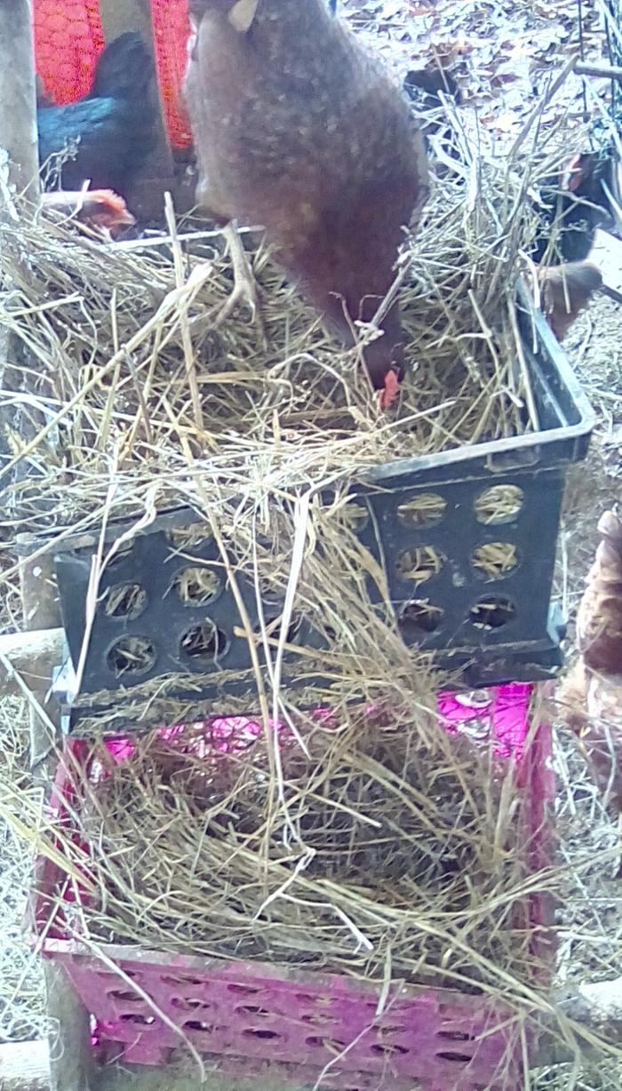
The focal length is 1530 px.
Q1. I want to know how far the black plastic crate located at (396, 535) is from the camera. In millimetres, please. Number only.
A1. 1050

